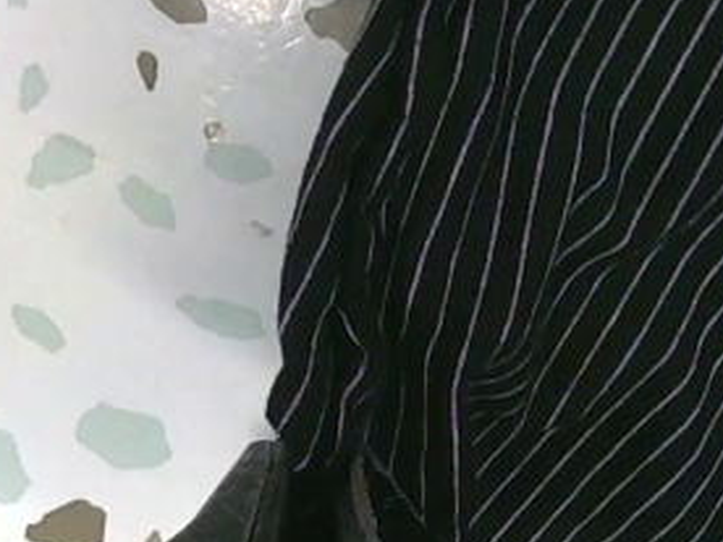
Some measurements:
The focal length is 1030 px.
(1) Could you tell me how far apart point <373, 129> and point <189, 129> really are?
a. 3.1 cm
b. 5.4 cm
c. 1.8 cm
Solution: a. 3.1 cm
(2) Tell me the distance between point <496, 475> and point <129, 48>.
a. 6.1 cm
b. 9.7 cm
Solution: b. 9.7 cm
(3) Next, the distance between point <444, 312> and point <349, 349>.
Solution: 1.7 cm.
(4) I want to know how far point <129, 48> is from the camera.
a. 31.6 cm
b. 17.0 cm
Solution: b. 17.0 cm
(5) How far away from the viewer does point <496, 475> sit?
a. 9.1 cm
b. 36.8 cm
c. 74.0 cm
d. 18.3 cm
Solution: d. 18.3 cm
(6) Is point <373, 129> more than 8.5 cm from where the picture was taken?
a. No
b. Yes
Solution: b. Yes
